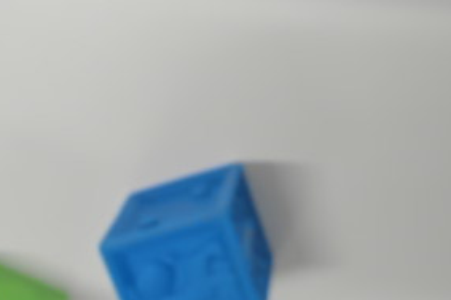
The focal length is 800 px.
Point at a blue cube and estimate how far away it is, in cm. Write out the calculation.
Pixel: (185, 249)
Edges: (113, 282), (265, 237)
Apparent span = sqrt((265 - 113)^2 + (282 - 237)^2) = 159 px
True span ≈ 7.0 cm
Distance from the camera = focal length * true span / apparent span = 800 * 7.0 / 159 = 35.2 cm
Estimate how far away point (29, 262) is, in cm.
37.8
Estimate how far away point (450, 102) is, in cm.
36.1
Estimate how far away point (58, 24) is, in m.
0.35
